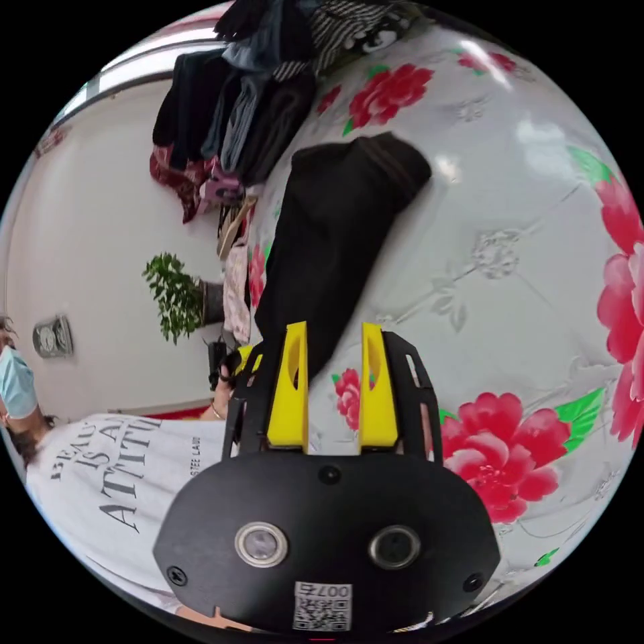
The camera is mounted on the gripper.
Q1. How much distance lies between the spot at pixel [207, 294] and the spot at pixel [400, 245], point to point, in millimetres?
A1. 905

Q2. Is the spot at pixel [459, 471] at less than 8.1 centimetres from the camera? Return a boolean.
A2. False

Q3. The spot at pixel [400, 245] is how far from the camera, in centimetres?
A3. 16.4

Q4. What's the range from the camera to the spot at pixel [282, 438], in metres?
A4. 0.060

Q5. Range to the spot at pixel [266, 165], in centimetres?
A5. 42.2

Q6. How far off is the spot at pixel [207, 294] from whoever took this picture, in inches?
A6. 31.6

